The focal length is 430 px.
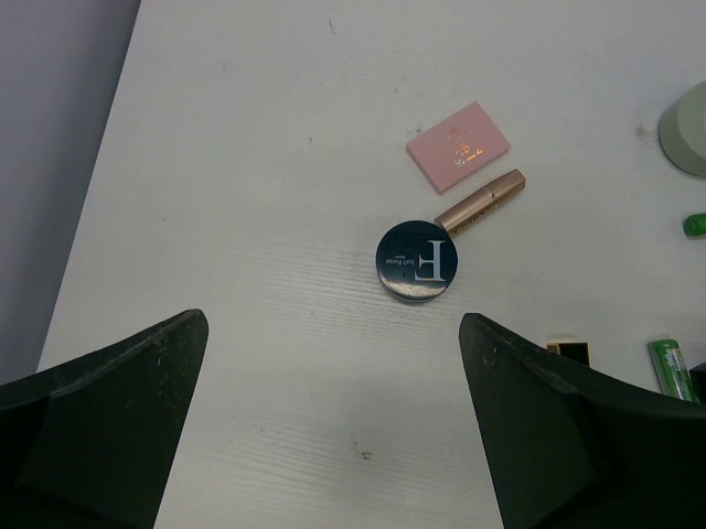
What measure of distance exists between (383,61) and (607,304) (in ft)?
0.933

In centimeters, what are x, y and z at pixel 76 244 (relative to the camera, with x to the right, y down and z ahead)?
(-24.2, -2.4, 38.0)

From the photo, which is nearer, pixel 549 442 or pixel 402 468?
pixel 549 442

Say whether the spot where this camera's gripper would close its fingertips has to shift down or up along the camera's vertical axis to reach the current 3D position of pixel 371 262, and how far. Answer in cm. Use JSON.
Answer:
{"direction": "up", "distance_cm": 2.4}

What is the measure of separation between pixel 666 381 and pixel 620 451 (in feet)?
1.070

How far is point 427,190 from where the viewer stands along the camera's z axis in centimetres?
36.7

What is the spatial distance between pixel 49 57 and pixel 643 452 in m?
0.468

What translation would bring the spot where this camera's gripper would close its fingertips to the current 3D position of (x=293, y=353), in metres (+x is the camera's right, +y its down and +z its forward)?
(-0.039, 0.049, 0.201)

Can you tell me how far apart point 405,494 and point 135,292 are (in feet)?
0.905

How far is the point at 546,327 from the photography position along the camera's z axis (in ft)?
1.118

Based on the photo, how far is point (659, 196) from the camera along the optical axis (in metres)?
0.353

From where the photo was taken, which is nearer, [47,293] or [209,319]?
[209,319]

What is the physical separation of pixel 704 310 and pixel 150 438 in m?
0.401

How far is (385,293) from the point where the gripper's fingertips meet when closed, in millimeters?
207

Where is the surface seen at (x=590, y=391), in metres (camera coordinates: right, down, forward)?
(0.045, 0.022, 0.079)

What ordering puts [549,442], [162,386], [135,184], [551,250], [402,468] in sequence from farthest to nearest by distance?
[135,184] → [551,250] → [402,468] → [162,386] → [549,442]

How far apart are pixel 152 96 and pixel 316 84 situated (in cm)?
15.4

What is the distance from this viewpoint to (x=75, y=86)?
1.281 feet

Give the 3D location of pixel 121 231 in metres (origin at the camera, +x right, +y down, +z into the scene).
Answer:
(-0.201, -0.035, 0.379)

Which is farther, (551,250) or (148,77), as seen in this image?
(148,77)

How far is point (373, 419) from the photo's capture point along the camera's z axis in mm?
337

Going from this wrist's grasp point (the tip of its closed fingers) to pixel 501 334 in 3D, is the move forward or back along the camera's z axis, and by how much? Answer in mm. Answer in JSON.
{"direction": "back", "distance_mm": 31}

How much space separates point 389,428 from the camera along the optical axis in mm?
335

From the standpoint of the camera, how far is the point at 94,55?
0.403 metres

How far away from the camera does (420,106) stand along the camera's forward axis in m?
0.381

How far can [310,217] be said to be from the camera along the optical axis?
0.369m

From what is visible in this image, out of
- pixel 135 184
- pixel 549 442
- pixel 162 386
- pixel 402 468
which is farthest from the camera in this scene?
pixel 135 184
